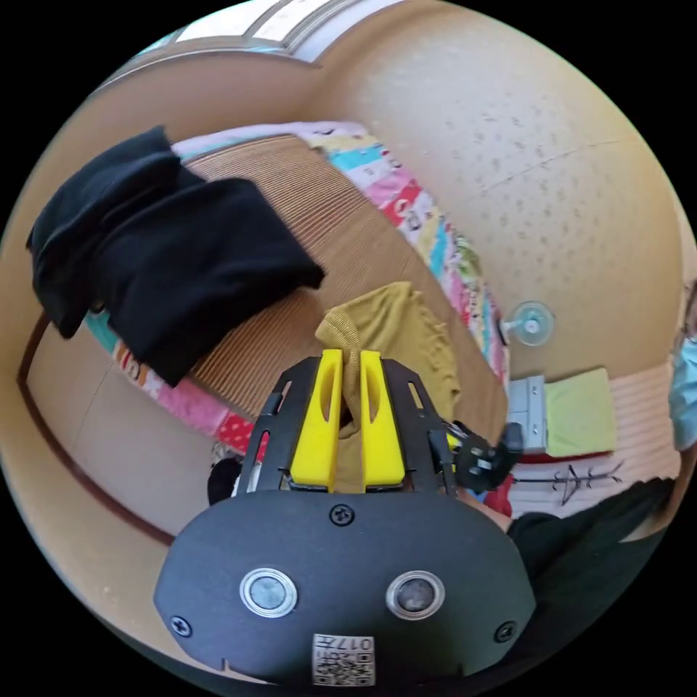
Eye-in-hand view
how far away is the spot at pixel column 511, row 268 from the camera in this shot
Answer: It's about 49.9 in away.
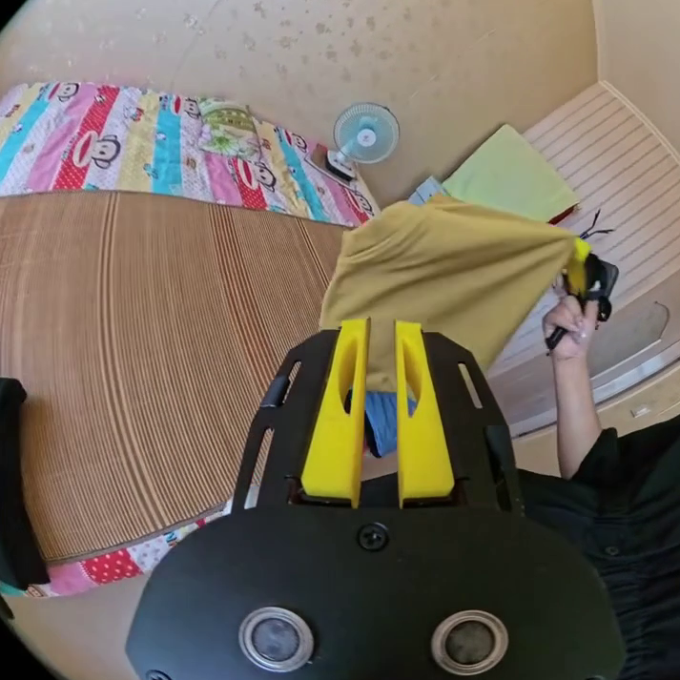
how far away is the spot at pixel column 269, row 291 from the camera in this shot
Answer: It's about 27.0 in away.
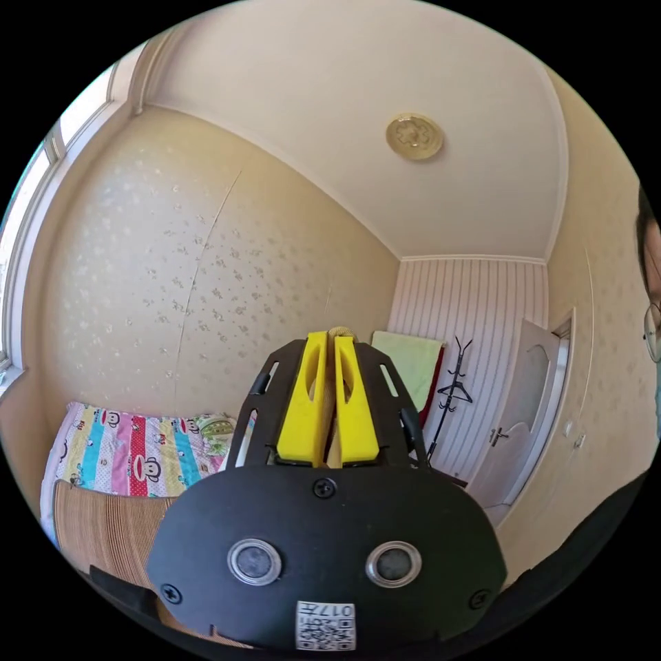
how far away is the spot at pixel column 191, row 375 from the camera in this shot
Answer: It's about 56.4 in away.
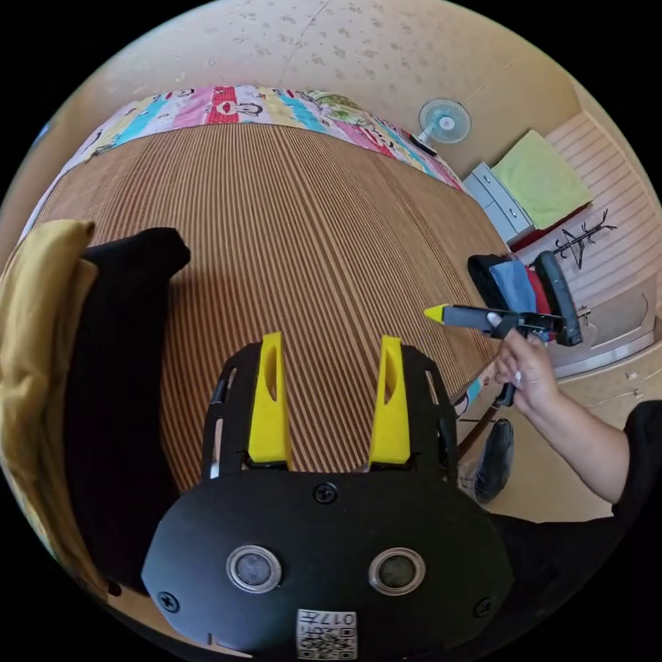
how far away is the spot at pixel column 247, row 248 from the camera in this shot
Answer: It's about 10.0 in away.
